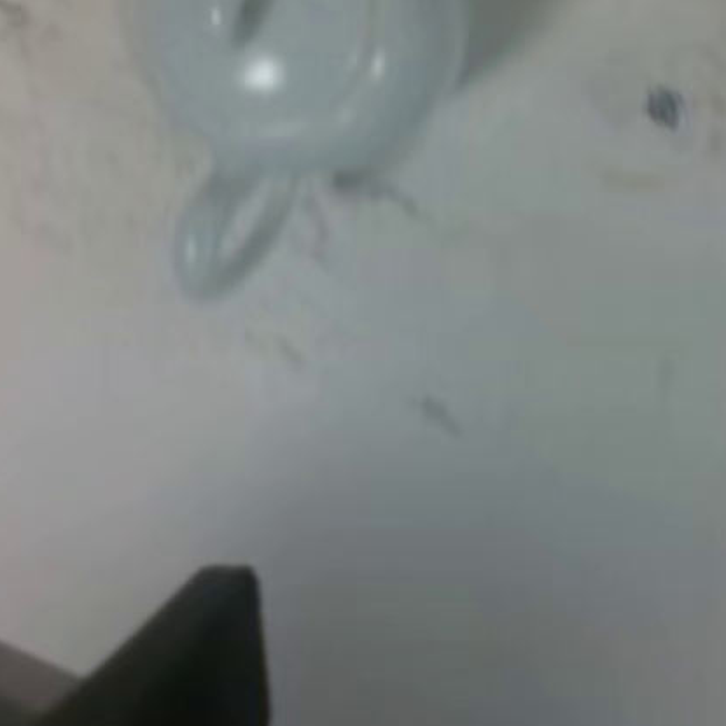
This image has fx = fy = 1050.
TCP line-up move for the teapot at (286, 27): Left 3.8 centimetres, then up 5.2 centimetres.
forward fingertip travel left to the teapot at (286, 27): 11.0 centimetres.
